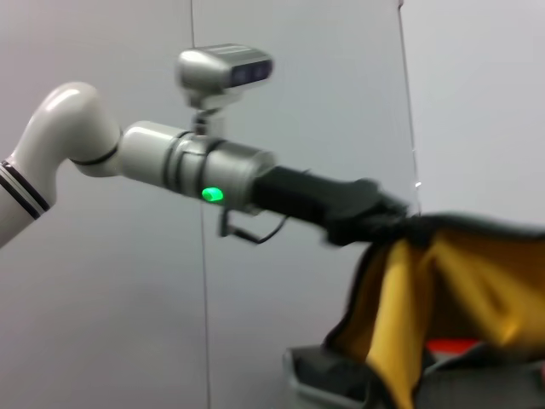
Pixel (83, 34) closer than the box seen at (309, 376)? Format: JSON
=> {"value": false}
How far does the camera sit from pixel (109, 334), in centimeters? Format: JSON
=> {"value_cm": 73.4}
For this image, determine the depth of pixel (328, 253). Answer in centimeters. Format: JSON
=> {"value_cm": 86.2}
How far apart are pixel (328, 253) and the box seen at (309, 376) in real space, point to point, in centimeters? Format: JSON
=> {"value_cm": 25.1}
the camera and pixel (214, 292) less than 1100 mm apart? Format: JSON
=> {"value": true}
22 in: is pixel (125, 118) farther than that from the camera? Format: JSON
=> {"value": true}
